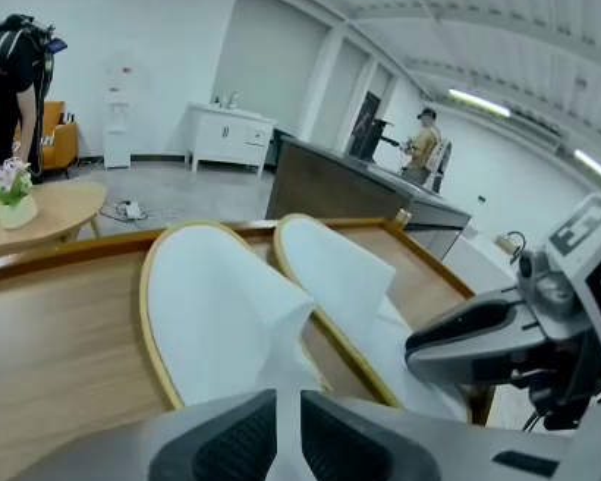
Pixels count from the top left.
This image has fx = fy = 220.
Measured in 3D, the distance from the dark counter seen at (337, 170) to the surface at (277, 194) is two hundred seventy-one millimetres.
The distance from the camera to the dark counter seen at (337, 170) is five hundred seventy-seven millimetres.
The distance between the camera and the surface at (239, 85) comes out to two thousand seven hundred eighty-seven millimetres.
